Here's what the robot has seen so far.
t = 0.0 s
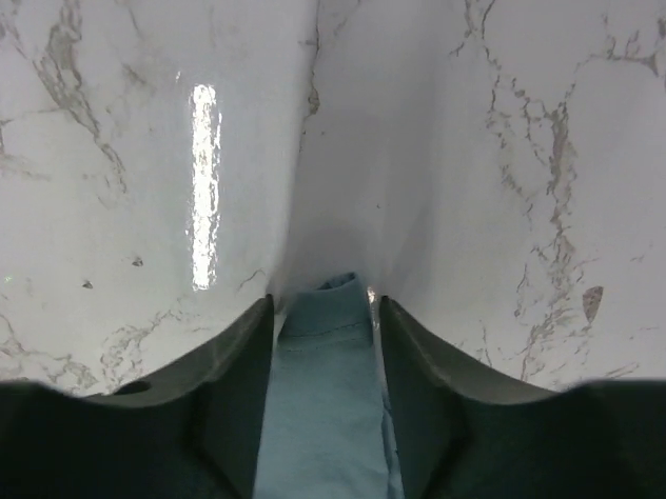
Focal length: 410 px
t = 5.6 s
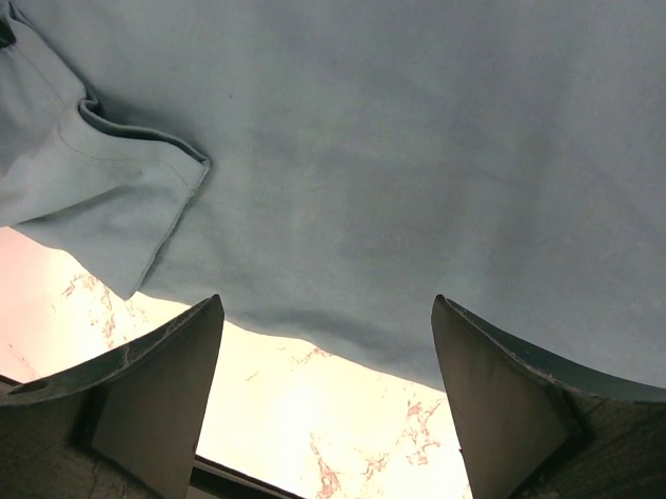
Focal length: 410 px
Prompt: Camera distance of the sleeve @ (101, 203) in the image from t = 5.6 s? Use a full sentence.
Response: Relative to the camera, the sleeve @ (101, 203) in the image from t = 5.6 s sits at a depth of 9.8 inches.

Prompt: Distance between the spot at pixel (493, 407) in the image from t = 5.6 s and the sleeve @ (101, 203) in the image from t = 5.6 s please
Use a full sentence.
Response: The sleeve @ (101, 203) in the image from t = 5.6 s lies at a distance from the spot at pixel (493, 407) in the image from t = 5.6 s of about 9.7 inches.

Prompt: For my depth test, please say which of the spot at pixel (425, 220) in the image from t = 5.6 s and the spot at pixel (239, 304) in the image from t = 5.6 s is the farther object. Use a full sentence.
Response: Of the spot at pixel (425, 220) in the image from t = 5.6 s and the spot at pixel (239, 304) in the image from t = 5.6 s, the camera is farther from the spot at pixel (239, 304) in the image from t = 5.6 s.

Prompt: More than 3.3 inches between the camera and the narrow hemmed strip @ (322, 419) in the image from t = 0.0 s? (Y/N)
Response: Y

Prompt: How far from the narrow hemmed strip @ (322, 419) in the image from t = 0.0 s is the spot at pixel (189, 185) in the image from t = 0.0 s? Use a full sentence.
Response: Measured in 3D, the distance from the spot at pixel (189, 185) in the image from t = 0.0 s to the narrow hemmed strip @ (322, 419) in the image from t = 0.0 s is 4.0 inches.

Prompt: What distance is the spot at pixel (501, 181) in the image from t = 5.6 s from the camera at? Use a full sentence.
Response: From where the picture was taken, the spot at pixel (501, 181) in the image from t = 5.6 s is about 7.2 inches away.

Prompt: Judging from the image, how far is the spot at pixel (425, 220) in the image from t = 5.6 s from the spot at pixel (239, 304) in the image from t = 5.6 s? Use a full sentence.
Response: The distance from the spot at pixel (425, 220) in the image from t = 5.6 s to the spot at pixel (239, 304) in the image from t = 5.6 s is 4.7 inches.

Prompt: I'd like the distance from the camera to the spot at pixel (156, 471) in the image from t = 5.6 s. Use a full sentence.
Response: The depth of the spot at pixel (156, 471) in the image from t = 5.6 s is 3.7 inches.

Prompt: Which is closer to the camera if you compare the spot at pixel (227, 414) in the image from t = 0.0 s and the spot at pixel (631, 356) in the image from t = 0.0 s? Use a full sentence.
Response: From the camera's viewpoint, the closer of the spot at pixel (227, 414) in the image from t = 0.0 s and the spot at pixel (631, 356) in the image from t = 0.0 s is the spot at pixel (227, 414) in the image from t = 0.0 s.

